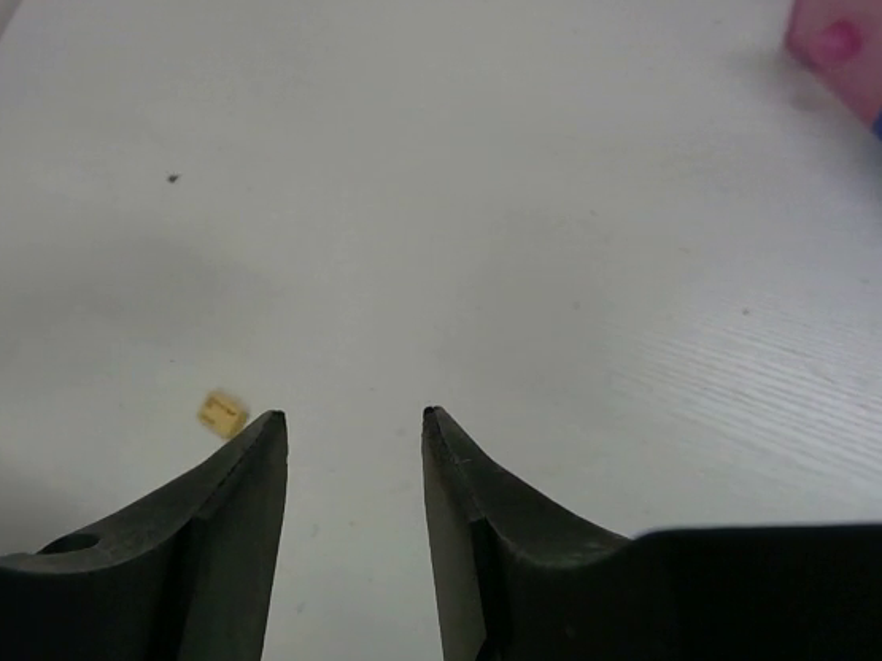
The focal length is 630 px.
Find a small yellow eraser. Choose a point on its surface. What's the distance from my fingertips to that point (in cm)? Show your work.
Where the fingertips would meet: at (354, 422), depth: about 14.9 cm
Small yellow eraser: at (223, 415), depth: about 43.2 cm
Ahead = object depth - fingertip depth = 43.2 - 14.9 = 28.3 cm
Right of the fingertips: about -10.0 cm
Down from the fingertips: about 3.2 cm
Straight-line distance = sqrt(ahead^2 + right^2 + down^2) = sqrt(28.3^2 + (-10.0)^2 + 3.2^2) = 30.2 cm
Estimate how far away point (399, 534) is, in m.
0.37
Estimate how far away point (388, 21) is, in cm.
49.1
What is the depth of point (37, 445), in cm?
51.1
